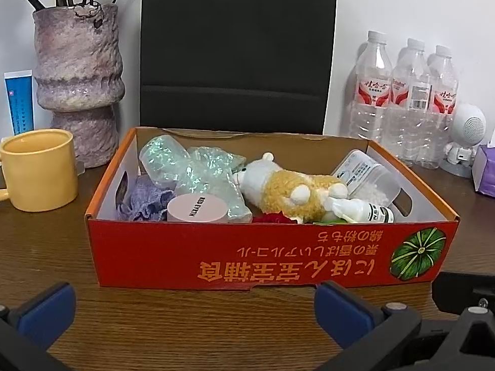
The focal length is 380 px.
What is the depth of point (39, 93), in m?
0.492
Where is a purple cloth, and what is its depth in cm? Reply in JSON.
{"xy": [144, 196], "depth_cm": 39.8}
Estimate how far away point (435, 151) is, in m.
0.583
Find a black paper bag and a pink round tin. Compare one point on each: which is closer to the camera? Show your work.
Black paper bag: pixel (240, 35), depth ~ 44.8 cm
Pink round tin: pixel (198, 208), depth ~ 33.6 cm
Comparison: 33.6 < 44.8
Closer to the camera: pink round tin
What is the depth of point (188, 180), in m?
0.383
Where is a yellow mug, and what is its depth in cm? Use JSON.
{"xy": [38, 168], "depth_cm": 40.3}
